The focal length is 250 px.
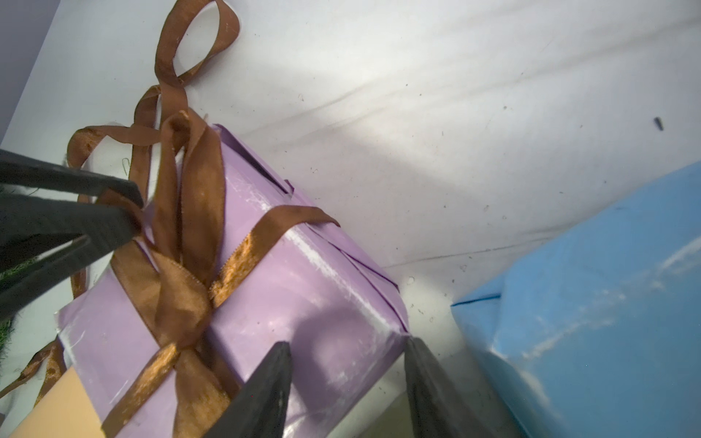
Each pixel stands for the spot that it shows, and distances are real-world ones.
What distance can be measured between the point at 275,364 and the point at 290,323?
0.019 metres

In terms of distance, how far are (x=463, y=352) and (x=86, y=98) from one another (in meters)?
0.462

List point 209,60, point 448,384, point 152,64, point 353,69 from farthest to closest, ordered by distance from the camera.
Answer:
point 152,64
point 209,60
point 353,69
point 448,384

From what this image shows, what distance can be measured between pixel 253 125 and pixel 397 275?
0.558 ft

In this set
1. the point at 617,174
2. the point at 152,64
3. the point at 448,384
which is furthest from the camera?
the point at 152,64

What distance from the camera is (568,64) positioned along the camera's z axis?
154 mm

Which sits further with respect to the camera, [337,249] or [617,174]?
[617,174]

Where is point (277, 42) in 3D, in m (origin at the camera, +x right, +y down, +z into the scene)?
(-0.062, -0.146, 0.223)

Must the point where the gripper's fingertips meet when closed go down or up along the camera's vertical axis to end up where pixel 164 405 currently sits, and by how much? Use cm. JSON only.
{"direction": "down", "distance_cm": 2.9}

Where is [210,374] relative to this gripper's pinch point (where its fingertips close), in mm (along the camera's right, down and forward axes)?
(-58, 12, 8)

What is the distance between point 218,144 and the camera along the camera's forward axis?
0.386 ft

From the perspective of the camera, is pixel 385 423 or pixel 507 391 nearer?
pixel 507 391

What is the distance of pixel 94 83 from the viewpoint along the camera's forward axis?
29.6cm

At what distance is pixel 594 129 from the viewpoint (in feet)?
0.476

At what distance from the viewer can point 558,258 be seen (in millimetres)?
101

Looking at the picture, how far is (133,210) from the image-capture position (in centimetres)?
11.5

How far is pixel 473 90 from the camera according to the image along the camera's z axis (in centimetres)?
16.8

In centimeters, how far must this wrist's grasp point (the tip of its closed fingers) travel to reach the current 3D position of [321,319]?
1.6

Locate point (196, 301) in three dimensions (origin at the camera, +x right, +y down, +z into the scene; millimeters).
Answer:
(-63, 34, 104)

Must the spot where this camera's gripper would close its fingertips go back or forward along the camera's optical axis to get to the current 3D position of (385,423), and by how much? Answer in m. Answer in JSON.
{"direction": "forward", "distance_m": 0.058}

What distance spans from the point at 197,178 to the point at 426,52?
17.4 centimetres

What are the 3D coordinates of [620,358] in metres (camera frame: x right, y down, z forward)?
(0.077, 0.038, 0.069)

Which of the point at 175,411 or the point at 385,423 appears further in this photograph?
the point at 385,423

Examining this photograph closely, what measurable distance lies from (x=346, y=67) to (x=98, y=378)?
0.778 feet

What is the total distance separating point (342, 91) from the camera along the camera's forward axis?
0.646 feet

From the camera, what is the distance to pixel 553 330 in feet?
0.247

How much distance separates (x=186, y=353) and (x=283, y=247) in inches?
2.34
